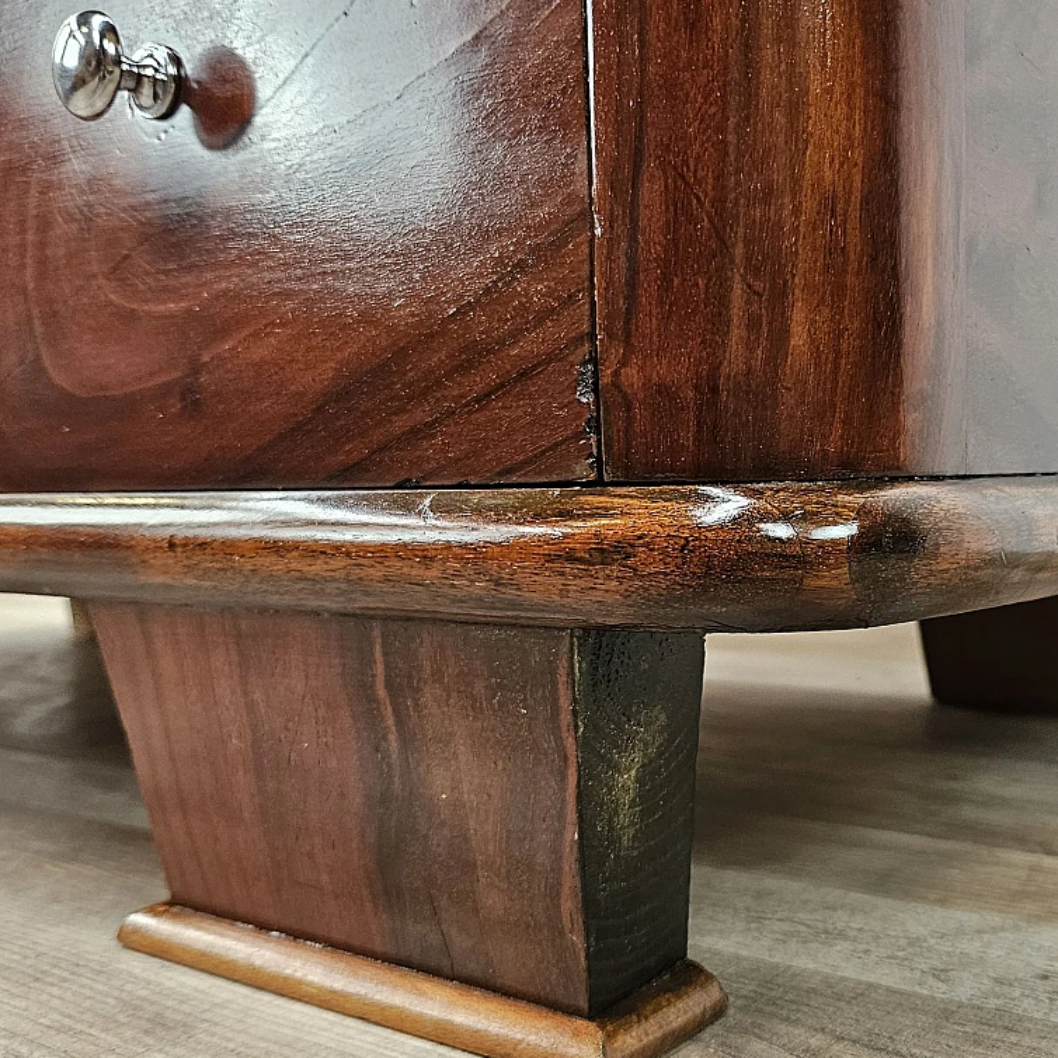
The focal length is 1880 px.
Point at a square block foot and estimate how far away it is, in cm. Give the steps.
Pixel: (437, 995)
Opposite edges: (118, 936), (710, 1022)
Size in the image = sqrt((710 - 118)**2 + (1022 - 936)**2) = 598 px
Physical size ~ 13.1 cm
Depth = focal length * physical size / size in the image = 1880 * 13.1 / 598 = 41.2 cm
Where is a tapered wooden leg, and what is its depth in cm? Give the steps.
Pixel: (424, 818)
Opposite edges: (122, 712), (720, 991)
Size in the image = sqrt((720 - 122)**2 + (991 - 712)**2) = 660 px
Physical size ~ 14.5 cm
Depth = focal length * physical size / size in the image = 1880 * 14.5 / 660 = 41.3 cm
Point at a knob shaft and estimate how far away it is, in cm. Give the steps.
Pixel: (111, 70)
Opposite edges: (52, 51), (178, 96)
Size in the image = sqrt((178 - 52)**2 + (96 - 51)**2) = 134 px
Physical size ~ 2.9 cm
Depth = focal length * physical size / size in the image = 1880 * 2.9 / 134 = 40.7 cm
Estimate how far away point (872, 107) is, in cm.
35.2
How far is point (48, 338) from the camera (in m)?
0.452
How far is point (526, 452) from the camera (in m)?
0.370
